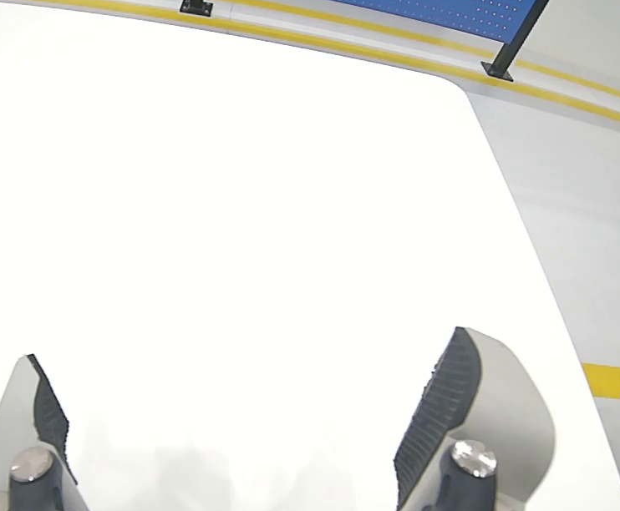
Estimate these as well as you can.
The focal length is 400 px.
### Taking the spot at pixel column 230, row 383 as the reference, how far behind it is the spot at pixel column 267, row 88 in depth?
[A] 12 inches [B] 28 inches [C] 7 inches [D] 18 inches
[C] 7 inches

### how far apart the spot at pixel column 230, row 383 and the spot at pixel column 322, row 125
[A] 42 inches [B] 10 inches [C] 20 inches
[B] 10 inches

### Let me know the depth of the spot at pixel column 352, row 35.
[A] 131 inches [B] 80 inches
[B] 80 inches

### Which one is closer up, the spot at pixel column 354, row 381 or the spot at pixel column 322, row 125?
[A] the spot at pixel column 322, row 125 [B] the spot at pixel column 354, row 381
[B] the spot at pixel column 354, row 381

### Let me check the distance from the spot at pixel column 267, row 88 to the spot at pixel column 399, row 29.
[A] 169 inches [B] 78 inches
[B] 78 inches

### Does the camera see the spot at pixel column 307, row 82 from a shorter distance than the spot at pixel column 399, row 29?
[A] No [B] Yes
[B] Yes

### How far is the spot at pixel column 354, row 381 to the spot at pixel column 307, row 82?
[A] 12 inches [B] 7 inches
[A] 12 inches

